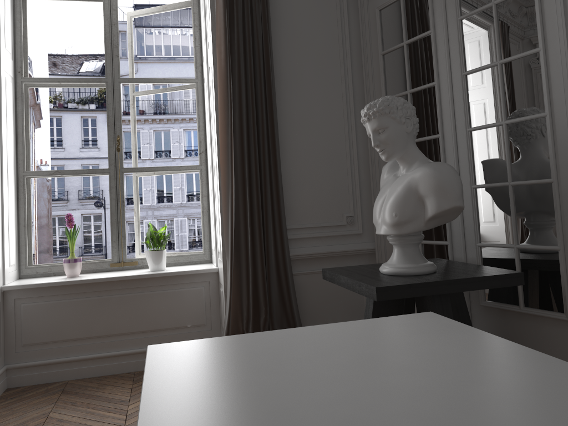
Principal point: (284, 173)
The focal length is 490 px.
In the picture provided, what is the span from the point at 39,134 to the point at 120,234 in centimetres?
327

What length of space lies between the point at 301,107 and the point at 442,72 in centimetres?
105

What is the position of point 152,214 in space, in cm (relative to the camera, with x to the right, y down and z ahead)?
(-181, 57, 674)

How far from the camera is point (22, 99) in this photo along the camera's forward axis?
3.80m

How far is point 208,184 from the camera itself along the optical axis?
161 inches

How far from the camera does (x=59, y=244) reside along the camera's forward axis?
635 cm

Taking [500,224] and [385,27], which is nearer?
[500,224]

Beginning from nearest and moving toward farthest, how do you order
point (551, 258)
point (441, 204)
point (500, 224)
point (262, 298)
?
1. point (441, 204)
2. point (551, 258)
3. point (500, 224)
4. point (262, 298)

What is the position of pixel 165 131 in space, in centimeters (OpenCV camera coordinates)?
(-166, -59, 686)

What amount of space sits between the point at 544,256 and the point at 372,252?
4.38 feet

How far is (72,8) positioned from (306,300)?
17.7ft

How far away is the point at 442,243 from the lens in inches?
120

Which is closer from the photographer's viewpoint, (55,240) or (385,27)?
(385,27)

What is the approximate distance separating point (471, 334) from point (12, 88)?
3708 mm

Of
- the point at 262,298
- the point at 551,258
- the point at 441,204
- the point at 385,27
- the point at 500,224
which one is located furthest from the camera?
the point at 385,27

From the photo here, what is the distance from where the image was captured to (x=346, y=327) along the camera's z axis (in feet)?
4.82

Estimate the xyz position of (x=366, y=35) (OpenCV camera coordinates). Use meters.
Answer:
(0.61, -1.02, 3.63)

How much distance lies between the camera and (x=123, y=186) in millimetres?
3919

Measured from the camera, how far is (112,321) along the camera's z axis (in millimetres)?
3531

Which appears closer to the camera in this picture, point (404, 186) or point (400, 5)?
point (404, 186)

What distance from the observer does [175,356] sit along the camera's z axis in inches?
50.0

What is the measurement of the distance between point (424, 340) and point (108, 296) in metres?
2.82

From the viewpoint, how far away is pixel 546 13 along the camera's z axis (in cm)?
245
